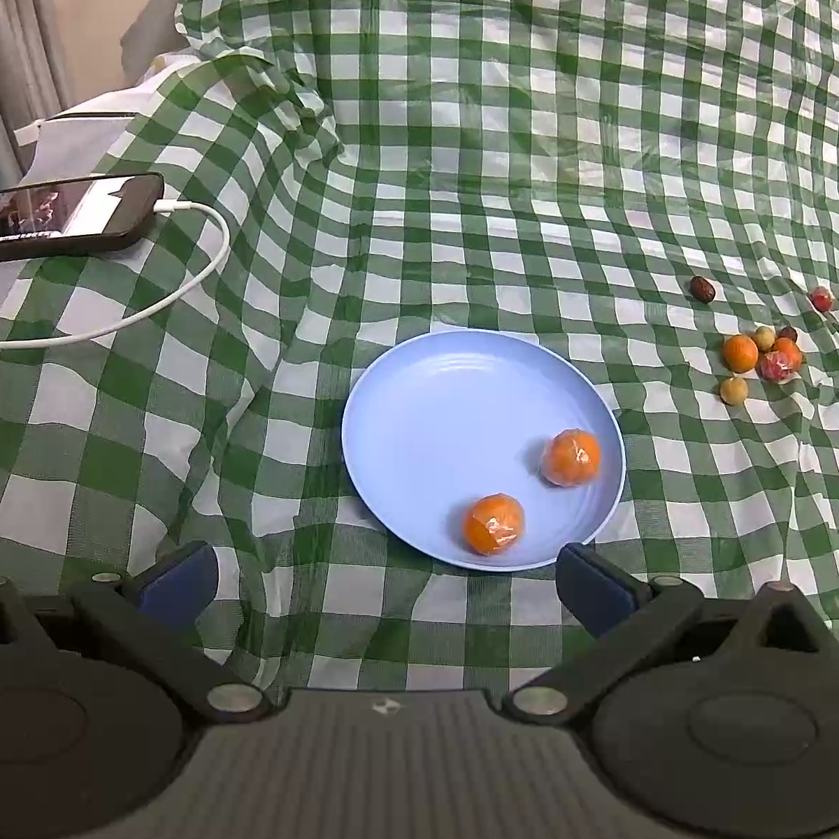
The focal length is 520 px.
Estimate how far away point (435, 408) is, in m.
0.39
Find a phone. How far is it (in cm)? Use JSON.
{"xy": [77, 214], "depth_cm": 26.0}
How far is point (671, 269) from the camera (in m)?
0.52
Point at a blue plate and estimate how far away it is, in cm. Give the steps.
Pixel: (454, 419)
Edge pixels: (346, 404), (619, 496)
Size in pixels = √((619 − 346)² + (496 − 404)²) = 288 px
Physical size ≈ 20.1 cm
Depth = focal length × physical size / size in pixels = 520 × 20.1 / 288 = 36.3 cm
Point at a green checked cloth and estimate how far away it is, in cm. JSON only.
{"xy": [524, 145], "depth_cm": 55.9}
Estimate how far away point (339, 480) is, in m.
0.35
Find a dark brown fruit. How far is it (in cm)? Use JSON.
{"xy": [703, 289], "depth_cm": 48.0}
